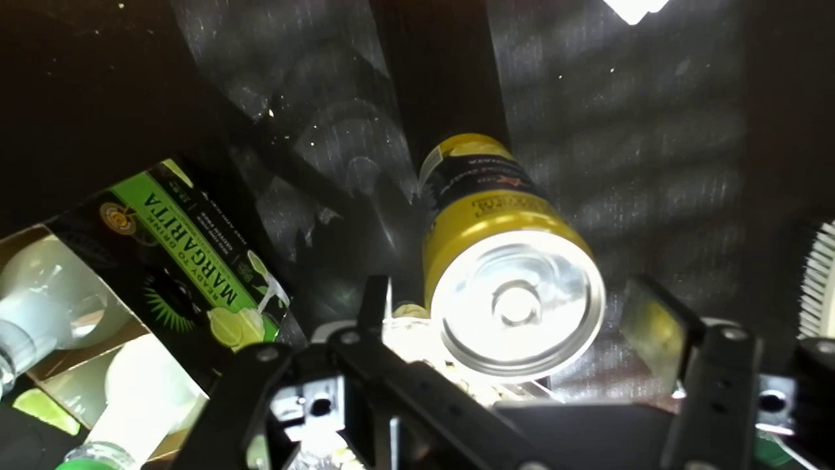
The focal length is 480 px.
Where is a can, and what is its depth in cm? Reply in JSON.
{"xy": [514, 289], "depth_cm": 14.9}
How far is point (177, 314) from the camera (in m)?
0.210
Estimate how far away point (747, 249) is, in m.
0.307
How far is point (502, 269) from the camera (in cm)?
15.0
